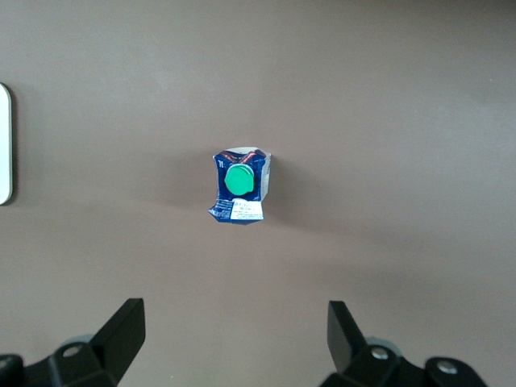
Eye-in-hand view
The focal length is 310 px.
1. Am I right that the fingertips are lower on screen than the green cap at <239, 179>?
Yes.
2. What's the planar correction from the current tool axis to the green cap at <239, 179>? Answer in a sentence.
You'd move 0.010 m to the left and 0.056 m up.
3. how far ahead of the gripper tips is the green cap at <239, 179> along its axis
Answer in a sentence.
That'd be 0.180 m.
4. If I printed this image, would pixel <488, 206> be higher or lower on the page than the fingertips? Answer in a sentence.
In the image, pixel <488, 206> appears higher than the fingertips.
